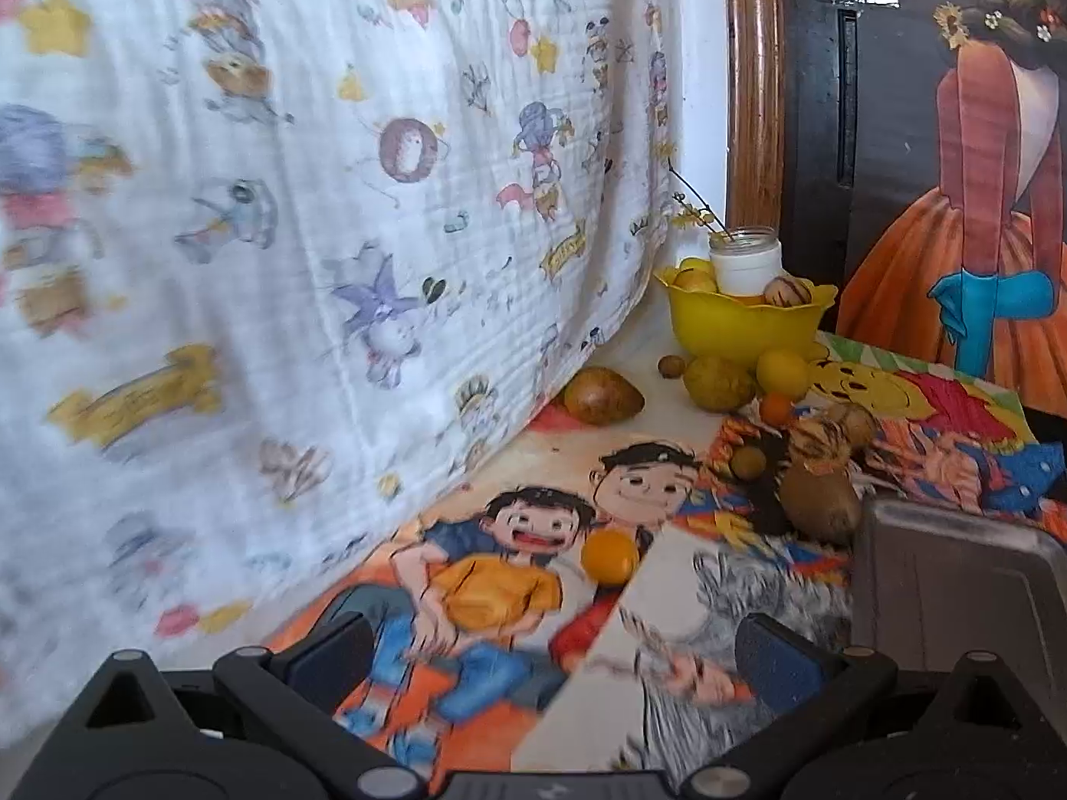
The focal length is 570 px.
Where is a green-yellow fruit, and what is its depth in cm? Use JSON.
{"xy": [719, 383], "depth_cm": 51.6}
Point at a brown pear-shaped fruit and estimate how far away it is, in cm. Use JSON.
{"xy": [602, 397], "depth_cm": 49.4}
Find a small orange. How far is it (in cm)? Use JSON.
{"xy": [609, 555], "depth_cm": 33.1}
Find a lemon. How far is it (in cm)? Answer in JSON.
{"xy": [782, 372], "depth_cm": 53.6}
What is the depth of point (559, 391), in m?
0.476
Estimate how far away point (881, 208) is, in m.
0.753
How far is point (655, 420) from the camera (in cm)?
52.7
